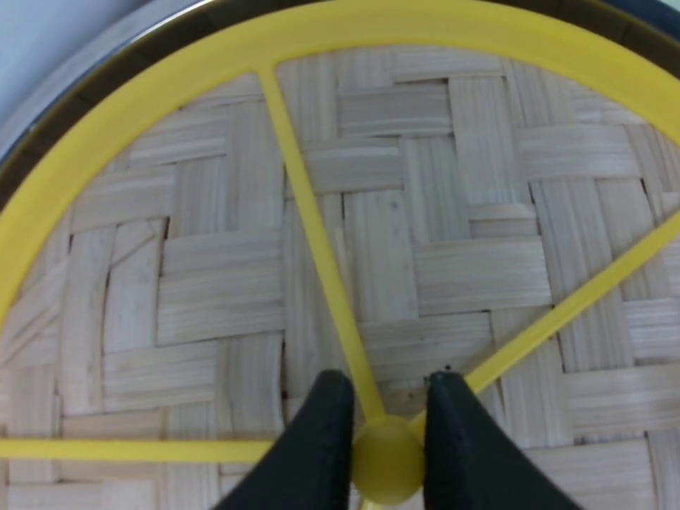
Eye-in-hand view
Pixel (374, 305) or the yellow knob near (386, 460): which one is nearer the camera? yellow knob near (386, 460)
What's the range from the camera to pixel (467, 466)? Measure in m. 0.083
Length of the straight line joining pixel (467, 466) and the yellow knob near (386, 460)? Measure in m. 0.022
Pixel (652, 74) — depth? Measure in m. 0.146
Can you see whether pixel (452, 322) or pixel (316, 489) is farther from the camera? pixel (452, 322)
